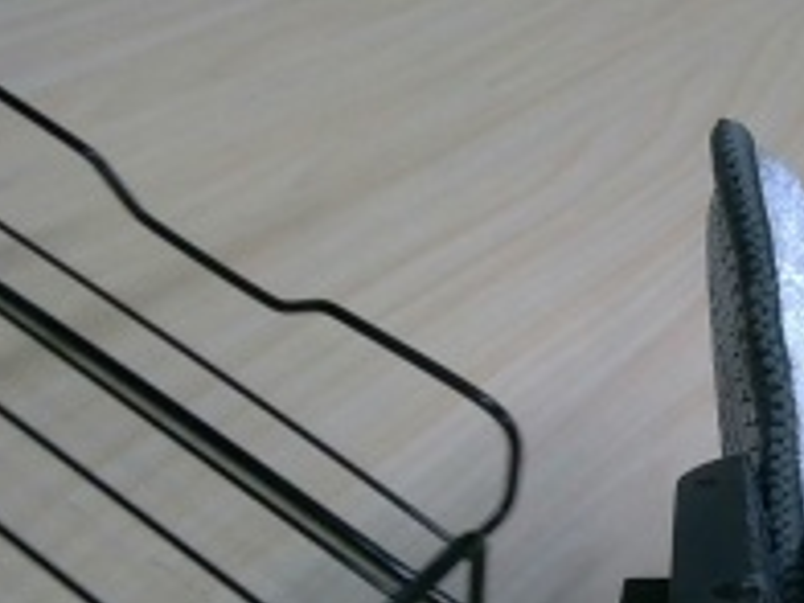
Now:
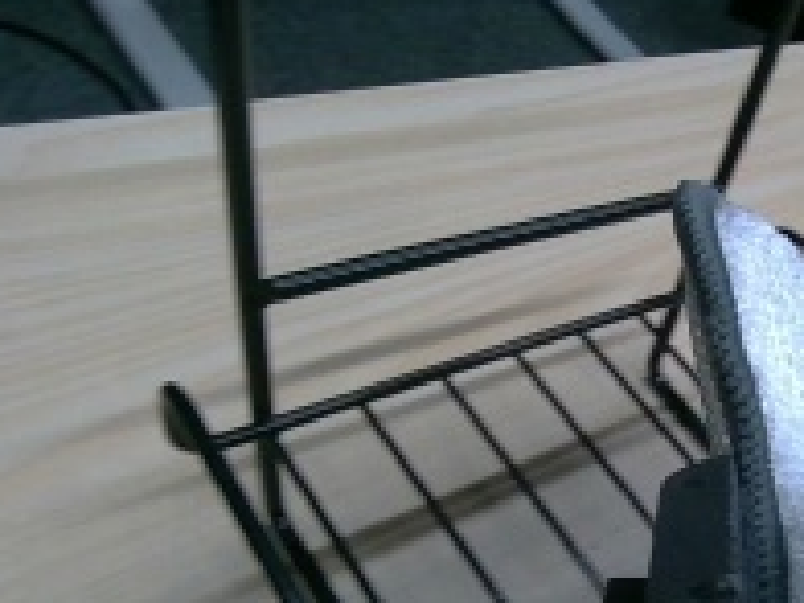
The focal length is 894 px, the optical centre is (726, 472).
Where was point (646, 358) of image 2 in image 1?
out of view
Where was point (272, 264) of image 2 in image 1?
out of view
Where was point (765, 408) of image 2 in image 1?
moved
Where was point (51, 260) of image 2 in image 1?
out of view
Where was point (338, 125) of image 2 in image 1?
out of view
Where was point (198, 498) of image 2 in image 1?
out of view
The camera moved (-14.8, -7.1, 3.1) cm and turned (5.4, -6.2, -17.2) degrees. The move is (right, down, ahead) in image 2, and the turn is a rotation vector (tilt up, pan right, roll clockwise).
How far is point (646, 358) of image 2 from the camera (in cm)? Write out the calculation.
Match in image 1: out of view, so can't triangulate
Depth: about 25.5 cm
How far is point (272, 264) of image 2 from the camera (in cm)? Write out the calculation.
Match in image 1: out of view, so can't triangulate
Depth: about 23.0 cm
